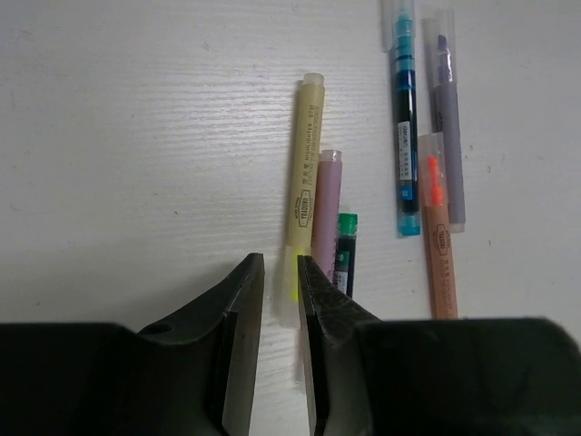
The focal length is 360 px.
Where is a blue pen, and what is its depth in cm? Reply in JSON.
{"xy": [400, 36], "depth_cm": 18.0}
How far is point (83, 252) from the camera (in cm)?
14.6
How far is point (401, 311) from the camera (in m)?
0.198
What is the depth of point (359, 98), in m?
0.181
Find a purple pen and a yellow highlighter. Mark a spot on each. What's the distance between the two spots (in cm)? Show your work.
Purple pen: at (323, 244), depth ≈ 17.3 cm
Yellow highlighter: at (311, 94), depth ≈ 16.8 cm
Difference across the image ≈ 7.1 cm
Depth difference = 17.3 - 16.8 = 0.5 cm
Distance = √(difference across the image² + depth difference²) = √(7.1² + 0.5²) = 7.1 cm
